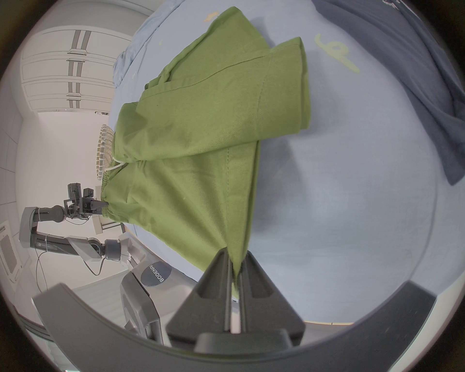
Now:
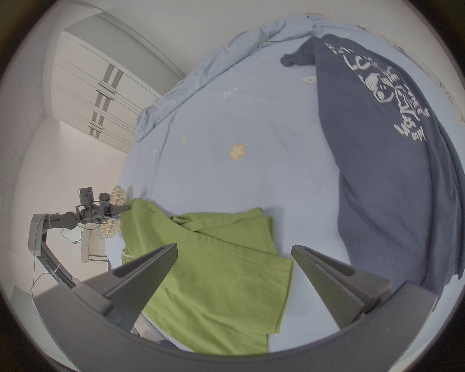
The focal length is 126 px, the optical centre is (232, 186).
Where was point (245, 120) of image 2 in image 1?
[219, 0]
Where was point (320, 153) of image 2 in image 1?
out of view
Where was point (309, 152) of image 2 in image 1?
out of view
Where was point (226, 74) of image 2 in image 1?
out of view
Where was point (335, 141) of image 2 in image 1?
out of view
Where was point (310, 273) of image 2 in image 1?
on the gripper
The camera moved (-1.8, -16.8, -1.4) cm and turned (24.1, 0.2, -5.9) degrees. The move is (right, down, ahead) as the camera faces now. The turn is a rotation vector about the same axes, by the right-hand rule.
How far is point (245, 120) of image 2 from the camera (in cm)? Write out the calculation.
Same point in image 1: (219, 0)
Lens distortion: too large to triangulate
Depth by eye ≈ 24.7 cm
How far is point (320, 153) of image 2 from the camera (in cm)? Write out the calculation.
Same point in image 1: out of view, so can't triangulate
Depth by eye ≈ 14.8 cm
